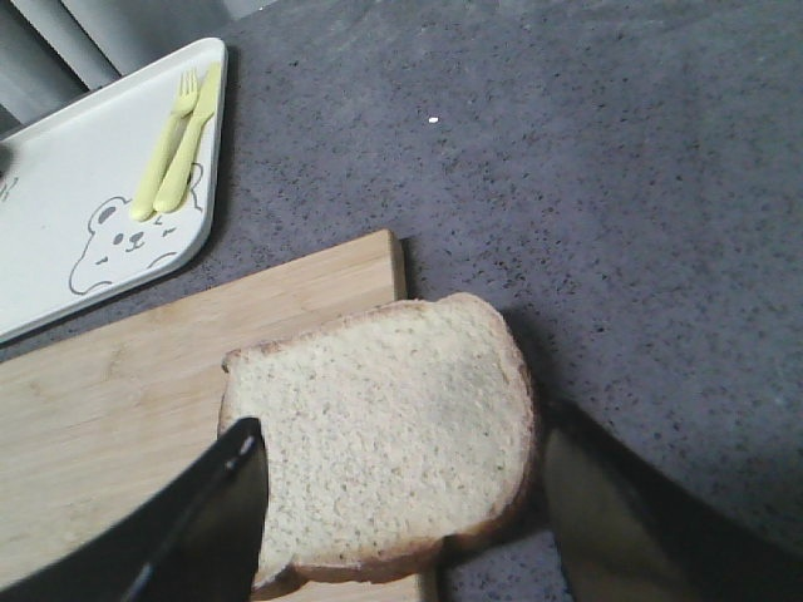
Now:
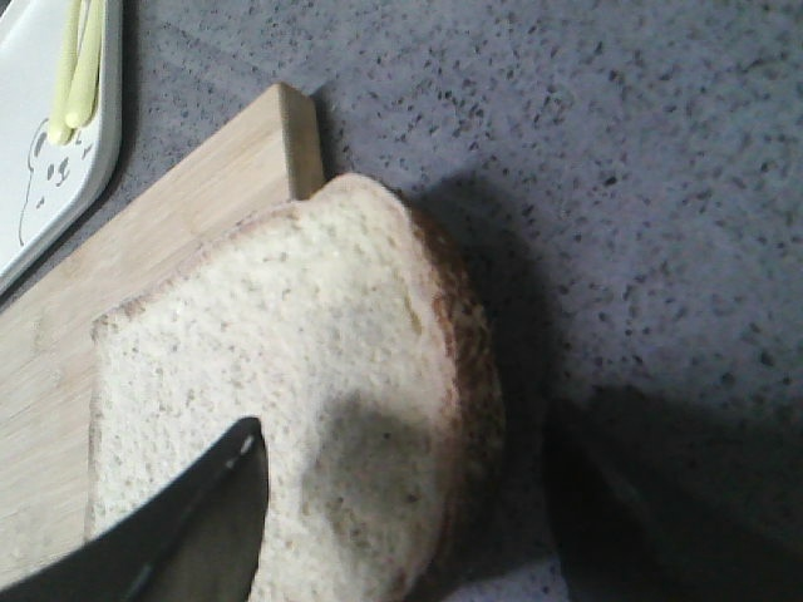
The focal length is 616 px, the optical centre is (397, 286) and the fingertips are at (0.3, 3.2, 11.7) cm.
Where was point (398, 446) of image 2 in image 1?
[492, 440]
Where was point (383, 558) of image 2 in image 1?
[480, 499]
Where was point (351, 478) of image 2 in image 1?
[460, 457]
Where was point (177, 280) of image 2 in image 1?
[317, 334]
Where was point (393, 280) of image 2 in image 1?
[491, 353]
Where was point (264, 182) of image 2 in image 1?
[372, 287]
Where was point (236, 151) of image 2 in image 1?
[348, 263]
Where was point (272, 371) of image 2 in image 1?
[400, 396]
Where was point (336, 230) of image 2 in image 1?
[453, 321]
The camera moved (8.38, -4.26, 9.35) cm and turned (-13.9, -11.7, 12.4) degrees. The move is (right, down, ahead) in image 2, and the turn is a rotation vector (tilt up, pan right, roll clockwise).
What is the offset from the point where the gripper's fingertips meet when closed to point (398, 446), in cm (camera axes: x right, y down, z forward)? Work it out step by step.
Same point in image 1: (492, 440)
Lens distortion: small
Without the rotation = (492, 440) rotated by (13.9, 11.7, -12.4) degrees = (638, 254)
Shift in x = 638 - 398 = 240 px
Pixels from centre = 638 - 397 = 241 px
Depth = (focal length * move right - pixels from centre * move ahead) / shift = (616 * 8.38 - 241 * 9.35) / 240 = (5162.08 - 2253.35) / 240 = 2908.73 / 240 = 12.1 cm
Right of the camera = (x - centre x) * depth / focal length = (398 - 397) * 12.1 / 616 = 0.0 cm
Down from the camera = (y - centre y) * depth / focal length = (446 - 286) * 12.1 / 616 = 3.1 cm
From the fingertips = (right, down, depth) - fingertips = (0.0, 3.1, 12.1) - (0.3, 3.2, 11.7) = (-0.3, -0.1, 0.4) cm
Would closing now pinch that exact spot? yes
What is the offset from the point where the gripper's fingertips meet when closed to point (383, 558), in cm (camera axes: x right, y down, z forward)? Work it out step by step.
Same point in image 1: (480, 499)
Lens distortion: small
Without the rotation = (480, 499) rotated by (13.9, 11.7, -12.4) degrees = (635, 313)
Shift in x = 635 - 383 = 252 px
Pixels from centre = 635 - 397 = 238 px
Depth = (focal length * move right - pixels from centre * move ahead) / shift = (616 * 8.38 - 238 * 9.35) / 252 = (5162.08 - 2225.3) / 252 = 2936.78 / 252 = 11.7 cm
Right of the camera = (x - centre x) * depth / focal length = (383 - 397) * 11.7 / 616 = -0.3 cm
Down from the camera = (y - centre y) * depth / focal length = (558 - 286) * 11.7 / 616 = 5.2 cm
From the fingertips = (right, down, depth) - fingertips = (-0.3, 5.2, 11.7) - (0.3, 3.2, 11.7) = (-0.6, 2.0, 0.0) cm
Would closing now pinch that exact spot? maybe
